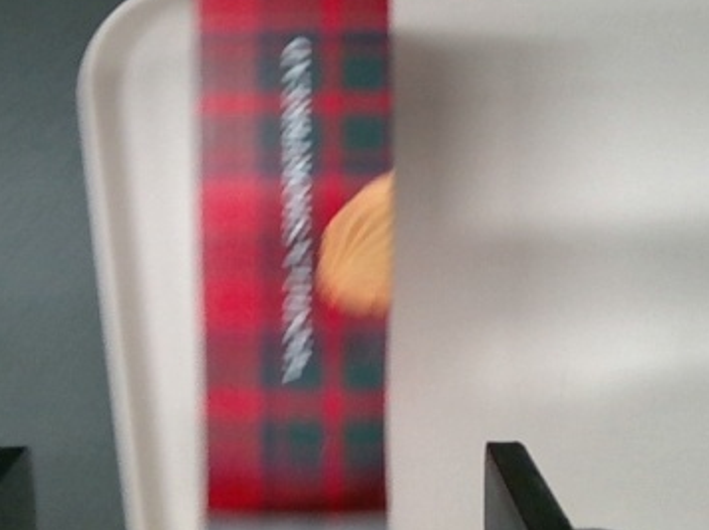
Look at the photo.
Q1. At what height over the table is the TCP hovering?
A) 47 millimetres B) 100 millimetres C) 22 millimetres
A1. B)

